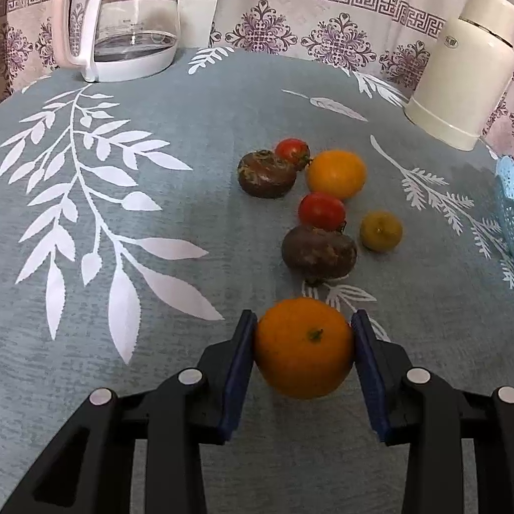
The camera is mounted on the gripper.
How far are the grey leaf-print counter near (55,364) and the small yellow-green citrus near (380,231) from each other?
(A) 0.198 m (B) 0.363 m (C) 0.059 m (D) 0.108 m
A
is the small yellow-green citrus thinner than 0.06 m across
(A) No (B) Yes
B
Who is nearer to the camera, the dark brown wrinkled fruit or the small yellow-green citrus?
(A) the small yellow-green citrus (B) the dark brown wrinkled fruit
B
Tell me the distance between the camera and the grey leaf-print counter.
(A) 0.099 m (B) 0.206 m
A
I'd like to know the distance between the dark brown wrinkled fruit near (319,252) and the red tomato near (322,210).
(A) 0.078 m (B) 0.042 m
B
